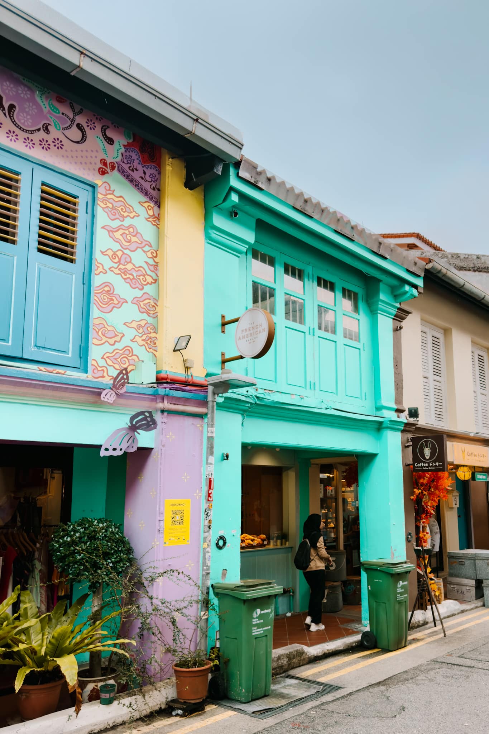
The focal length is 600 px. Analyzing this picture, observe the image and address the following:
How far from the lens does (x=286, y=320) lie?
8.98 m

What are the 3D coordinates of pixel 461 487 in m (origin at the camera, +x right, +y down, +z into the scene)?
(5.67, 3.13, 15.51)

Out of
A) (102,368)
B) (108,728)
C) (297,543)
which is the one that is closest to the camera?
(108,728)

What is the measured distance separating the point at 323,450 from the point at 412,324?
3735 mm

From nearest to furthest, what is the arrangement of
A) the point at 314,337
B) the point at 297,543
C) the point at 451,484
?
the point at 314,337, the point at 297,543, the point at 451,484

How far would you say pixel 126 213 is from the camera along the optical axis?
23.1ft

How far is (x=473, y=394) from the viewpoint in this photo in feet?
46.6

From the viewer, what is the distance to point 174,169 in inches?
295

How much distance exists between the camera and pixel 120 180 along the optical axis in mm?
7043

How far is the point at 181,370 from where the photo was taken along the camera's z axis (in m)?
7.04

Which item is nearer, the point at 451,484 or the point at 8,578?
the point at 8,578

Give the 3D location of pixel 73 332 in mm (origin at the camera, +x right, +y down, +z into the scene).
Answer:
(-1840, -371, 6395)

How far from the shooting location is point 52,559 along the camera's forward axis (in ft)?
23.8

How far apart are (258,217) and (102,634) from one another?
551 cm

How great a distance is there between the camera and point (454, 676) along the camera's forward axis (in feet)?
23.8

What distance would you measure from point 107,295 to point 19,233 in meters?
1.13

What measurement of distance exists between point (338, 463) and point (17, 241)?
838cm

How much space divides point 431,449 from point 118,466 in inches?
225

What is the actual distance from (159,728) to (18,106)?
20.7 ft

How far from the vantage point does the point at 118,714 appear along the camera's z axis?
5.62 metres

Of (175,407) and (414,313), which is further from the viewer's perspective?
(414,313)

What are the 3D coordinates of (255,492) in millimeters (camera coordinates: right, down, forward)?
(206, 2332, 11023)

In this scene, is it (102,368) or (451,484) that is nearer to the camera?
(102,368)
